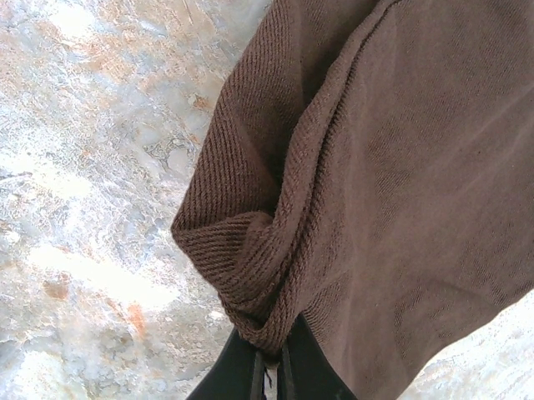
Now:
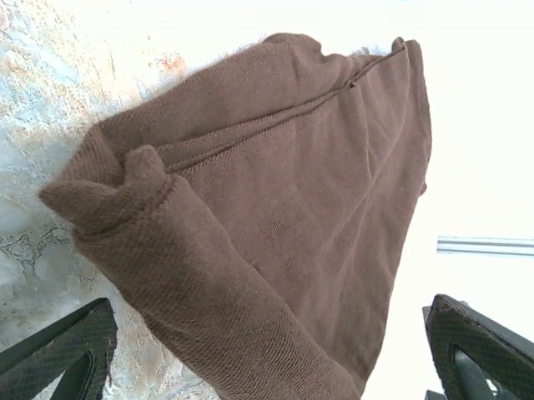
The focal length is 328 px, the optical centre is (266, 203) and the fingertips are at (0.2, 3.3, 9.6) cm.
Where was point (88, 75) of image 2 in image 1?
[172, 26]
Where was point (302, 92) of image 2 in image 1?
out of view
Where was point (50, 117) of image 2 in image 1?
[155, 66]
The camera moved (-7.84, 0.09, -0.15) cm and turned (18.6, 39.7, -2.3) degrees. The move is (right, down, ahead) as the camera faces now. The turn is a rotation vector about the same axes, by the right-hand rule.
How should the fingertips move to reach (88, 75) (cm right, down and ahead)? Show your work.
Same point in image 1: (172, 26)
Lens distortion: small
With the camera's turn undone = (172, 26) rotated by (-18.6, -39.7, 2.3) degrees = (-147, 77)
Shift in x = -147 - 88 = -235 px
Pixels from centre = -147 - 266 = -413 px
Depth = (focal length * move right - pixels from centre * move ahead) / shift = (328 * (-7.84) - (-413) * (-0.15)) / (-235) = (-2571.52 - 61.95) / (-235) = -2633.47 / (-235) = 11.2 cm
Right of the camera = (x - centre x) * depth / focal length = (88 - 266) * 11.2 / 328 = -6.1 cm
Down from the camera = (y - centre y) * depth / focal length = (75 - 203) * 11.2 / 328 = -4.4 cm
From the fingertips = (right, down, depth) - fingertips = (-6.1, -4.4, 11.2) - (0.2, 3.3, 9.6) = (-6.3, -7.7, 1.6) cm
Between the fingers? no
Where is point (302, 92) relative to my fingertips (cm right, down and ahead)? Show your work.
Same point in image 1: out of view, so can't triangulate
Depth ≈ 19.6 cm
Right of the camera = (x - centre x) * depth / focal length = (302 - 266) * 19.6 / 328 = 2.2 cm
Down from the camera = (y - centre y) * depth / focal length = (92 - 203) * 19.6 / 328 = -6.6 cm
From the fingertips = (right, down, depth) - fingertips = (2.2, -6.6, 19.6) - (0.2, 3.3, 9.6) = (2.0, -9.9, 10.0) cm
Between the fingers? no
